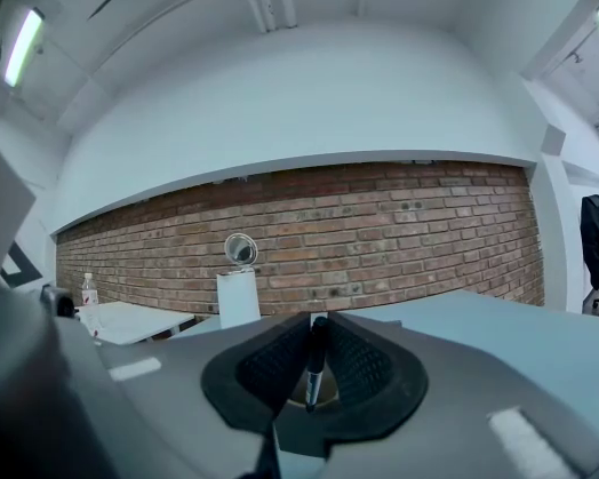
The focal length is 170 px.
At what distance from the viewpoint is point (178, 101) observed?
811 millimetres

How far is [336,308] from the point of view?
2.324 ft

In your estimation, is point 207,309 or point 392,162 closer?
point 392,162

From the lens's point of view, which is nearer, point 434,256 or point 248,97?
point 434,256

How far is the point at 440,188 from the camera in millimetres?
682

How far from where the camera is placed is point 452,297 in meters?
0.55

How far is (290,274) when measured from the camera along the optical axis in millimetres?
754

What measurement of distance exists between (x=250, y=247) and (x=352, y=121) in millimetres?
687

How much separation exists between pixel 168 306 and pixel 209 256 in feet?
1.37

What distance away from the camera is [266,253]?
0.78 meters

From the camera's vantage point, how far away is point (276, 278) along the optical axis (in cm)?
76.2

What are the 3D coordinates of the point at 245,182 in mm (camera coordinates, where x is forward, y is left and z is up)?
(833, 277, 285)

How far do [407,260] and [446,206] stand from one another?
1.164 ft

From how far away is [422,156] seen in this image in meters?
0.64

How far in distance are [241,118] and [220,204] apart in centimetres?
44.0

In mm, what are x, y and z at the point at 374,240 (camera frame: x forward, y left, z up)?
(714, -328, -7)

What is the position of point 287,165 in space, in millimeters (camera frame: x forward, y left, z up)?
(723, 57, 326)

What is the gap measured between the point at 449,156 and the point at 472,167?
255 millimetres

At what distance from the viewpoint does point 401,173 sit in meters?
0.72

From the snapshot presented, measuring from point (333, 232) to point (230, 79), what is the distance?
1.08 metres
